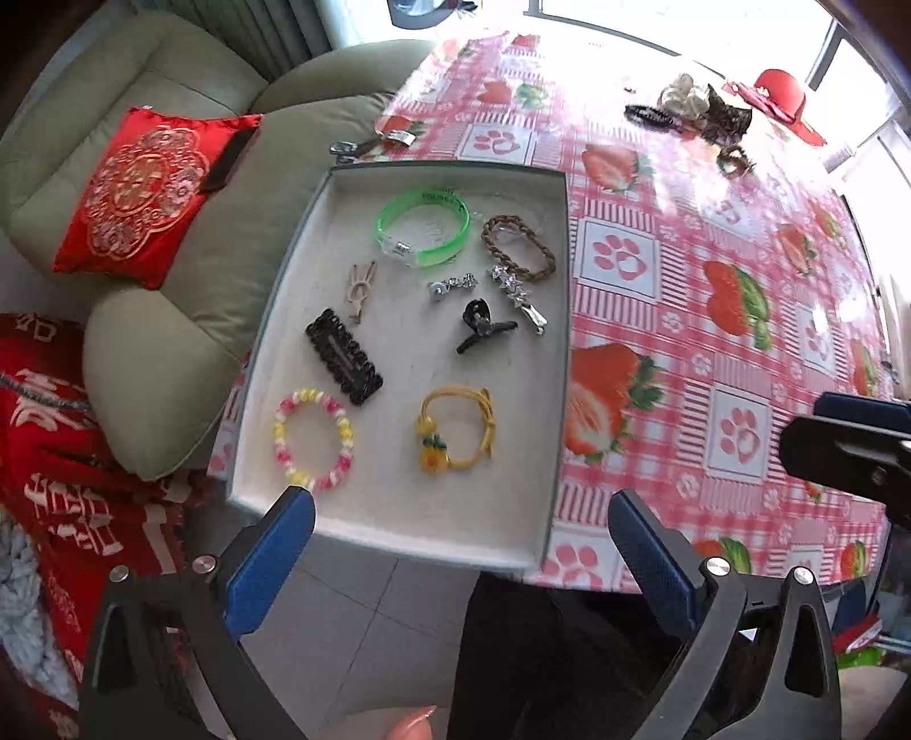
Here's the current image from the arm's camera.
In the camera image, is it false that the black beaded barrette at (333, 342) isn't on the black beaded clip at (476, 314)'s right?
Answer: no
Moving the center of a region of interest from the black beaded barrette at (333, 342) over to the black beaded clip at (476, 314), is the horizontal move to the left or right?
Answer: right
